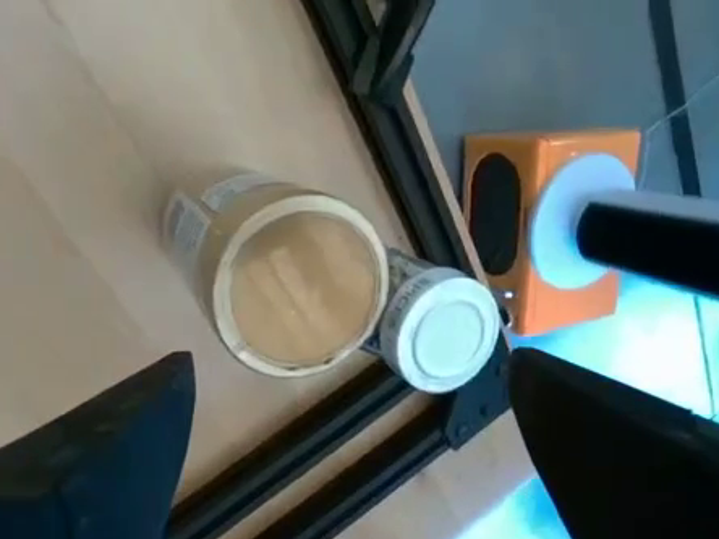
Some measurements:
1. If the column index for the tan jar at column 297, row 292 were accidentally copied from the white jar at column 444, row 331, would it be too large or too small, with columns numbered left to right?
too large
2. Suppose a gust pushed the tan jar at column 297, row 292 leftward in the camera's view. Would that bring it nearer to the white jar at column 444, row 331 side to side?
no
